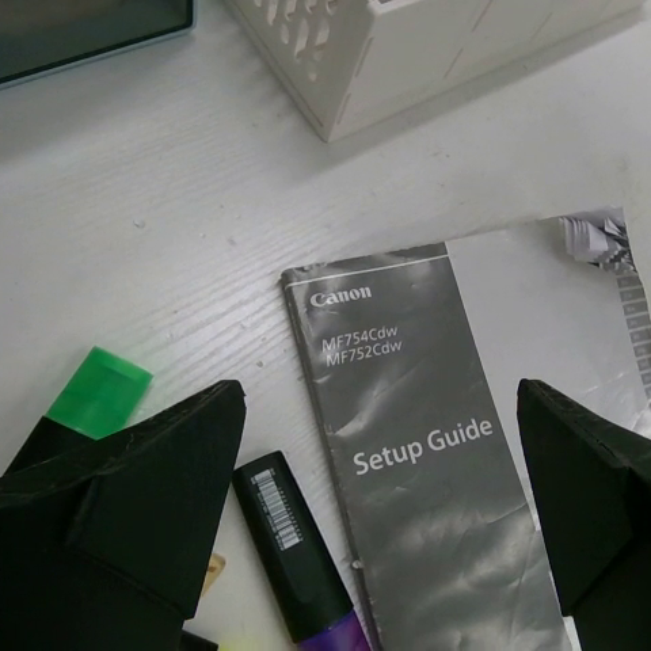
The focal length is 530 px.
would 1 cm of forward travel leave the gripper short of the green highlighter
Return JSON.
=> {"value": true}
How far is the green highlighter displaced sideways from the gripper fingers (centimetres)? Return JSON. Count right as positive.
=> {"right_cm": -11.2}
